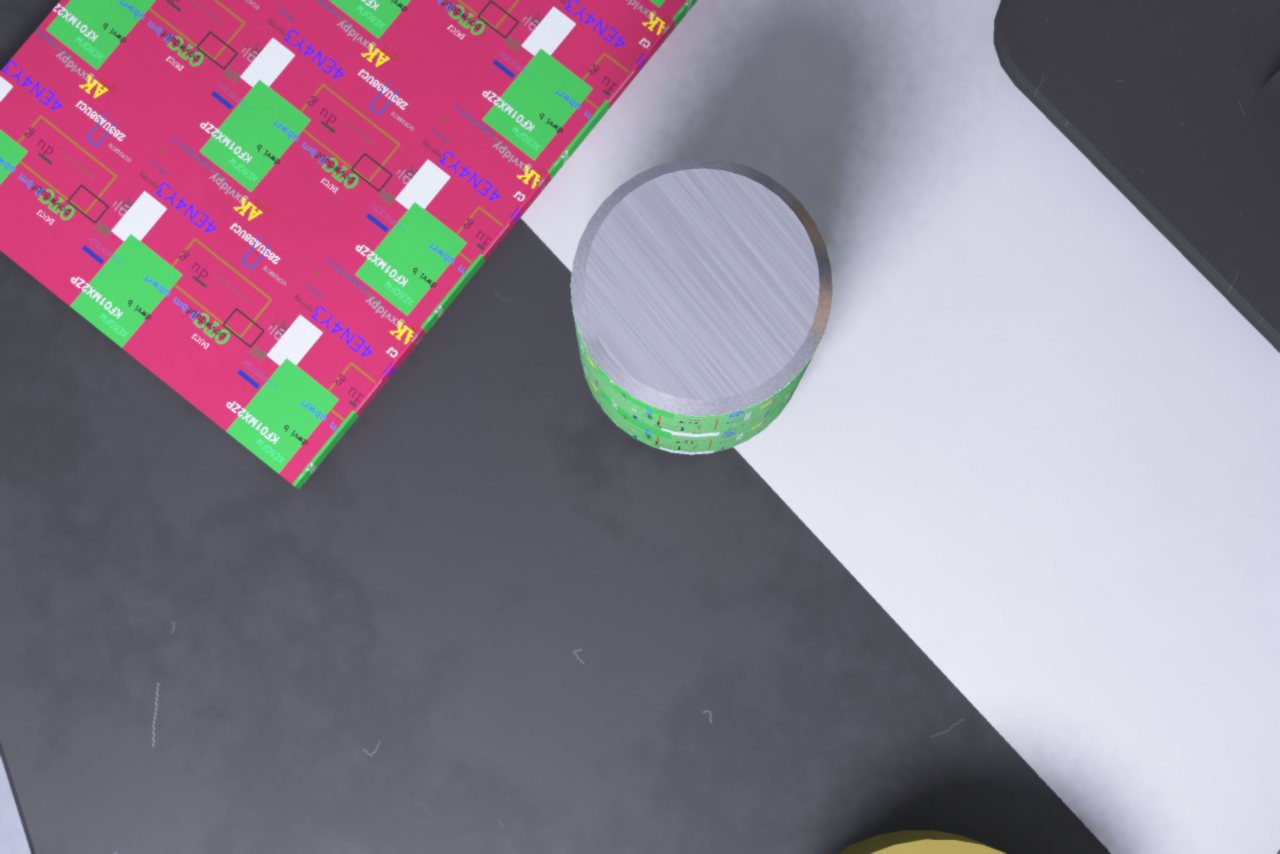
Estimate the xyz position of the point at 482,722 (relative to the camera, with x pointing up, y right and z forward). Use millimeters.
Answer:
(-96, -51, 731)

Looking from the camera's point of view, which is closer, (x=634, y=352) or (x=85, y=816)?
(x=634, y=352)

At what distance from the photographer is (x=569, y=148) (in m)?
0.741

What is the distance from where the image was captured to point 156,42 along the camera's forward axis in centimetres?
74.4

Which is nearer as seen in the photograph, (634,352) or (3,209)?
(634,352)

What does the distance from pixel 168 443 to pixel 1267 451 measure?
360mm

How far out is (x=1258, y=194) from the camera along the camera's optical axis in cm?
74.0

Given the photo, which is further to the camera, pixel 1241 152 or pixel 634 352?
pixel 1241 152

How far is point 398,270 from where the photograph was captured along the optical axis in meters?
0.735

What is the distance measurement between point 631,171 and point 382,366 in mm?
105

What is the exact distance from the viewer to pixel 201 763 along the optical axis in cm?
72.9

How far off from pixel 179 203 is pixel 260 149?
3.2 centimetres

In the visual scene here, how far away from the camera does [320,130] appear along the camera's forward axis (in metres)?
0.741

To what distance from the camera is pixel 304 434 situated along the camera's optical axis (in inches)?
28.70

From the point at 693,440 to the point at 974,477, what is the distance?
10.4cm

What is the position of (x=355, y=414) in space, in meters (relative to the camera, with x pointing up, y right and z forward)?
(0.004, -0.092, 0.734)

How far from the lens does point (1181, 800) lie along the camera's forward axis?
2.383 feet

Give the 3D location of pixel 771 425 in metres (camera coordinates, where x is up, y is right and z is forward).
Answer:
(0.000, 0.043, 0.741)

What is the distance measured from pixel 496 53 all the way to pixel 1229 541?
0.288 m

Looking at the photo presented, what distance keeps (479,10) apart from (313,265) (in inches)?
3.97

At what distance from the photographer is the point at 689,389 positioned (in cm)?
63.1
